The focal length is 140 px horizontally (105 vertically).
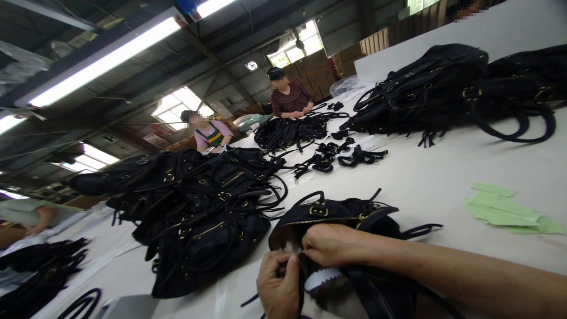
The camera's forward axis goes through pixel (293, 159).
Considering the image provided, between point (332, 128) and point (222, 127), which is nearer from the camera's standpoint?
point (332, 128)

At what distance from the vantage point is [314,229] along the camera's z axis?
0.789ft

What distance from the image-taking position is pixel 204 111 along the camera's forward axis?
726.5 cm

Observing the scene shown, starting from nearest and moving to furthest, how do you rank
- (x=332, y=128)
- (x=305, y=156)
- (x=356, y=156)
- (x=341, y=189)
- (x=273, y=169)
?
(x=341, y=189)
(x=356, y=156)
(x=273, y=169)
(x=305, y=156)
(x=332, y=128)

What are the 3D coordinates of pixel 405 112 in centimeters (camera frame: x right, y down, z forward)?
(35.4, -19.8, 44.0)

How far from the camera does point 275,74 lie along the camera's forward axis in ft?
4.32

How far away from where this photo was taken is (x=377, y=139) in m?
0.60

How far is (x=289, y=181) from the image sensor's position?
0.59 m

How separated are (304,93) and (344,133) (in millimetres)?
1136

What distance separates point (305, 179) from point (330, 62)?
15.759ft

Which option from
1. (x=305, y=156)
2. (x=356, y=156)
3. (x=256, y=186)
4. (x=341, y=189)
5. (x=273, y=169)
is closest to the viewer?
(x=341, y=189)

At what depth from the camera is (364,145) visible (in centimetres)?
60.0

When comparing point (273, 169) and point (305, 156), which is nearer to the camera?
point (273, 169)

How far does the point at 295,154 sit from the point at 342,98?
3.400 feet

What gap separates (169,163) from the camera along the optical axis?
60.0cm

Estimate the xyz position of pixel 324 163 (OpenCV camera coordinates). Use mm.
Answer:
(123, 24, 544)

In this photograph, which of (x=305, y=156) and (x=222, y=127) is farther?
(x=222, y=127)

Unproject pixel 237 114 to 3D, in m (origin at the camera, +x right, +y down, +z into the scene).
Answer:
(-2.933, -3.111, 7.220)

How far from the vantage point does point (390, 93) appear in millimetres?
506

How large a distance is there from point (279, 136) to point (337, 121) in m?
0.43

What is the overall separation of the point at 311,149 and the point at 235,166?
0.41 m

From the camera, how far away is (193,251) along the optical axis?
0.40 meters

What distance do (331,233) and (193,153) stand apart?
0.67m
